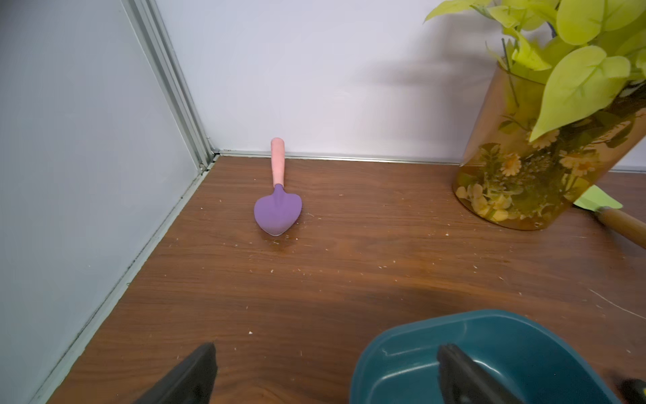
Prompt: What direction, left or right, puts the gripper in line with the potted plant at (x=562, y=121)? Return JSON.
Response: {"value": "right"}

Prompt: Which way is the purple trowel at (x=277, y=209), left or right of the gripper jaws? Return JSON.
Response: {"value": "left"}

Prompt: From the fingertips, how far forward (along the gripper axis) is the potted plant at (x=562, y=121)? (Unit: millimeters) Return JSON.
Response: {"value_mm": 133}

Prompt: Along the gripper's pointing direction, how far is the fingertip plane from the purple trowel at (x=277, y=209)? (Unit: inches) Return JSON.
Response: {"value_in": 9.8}

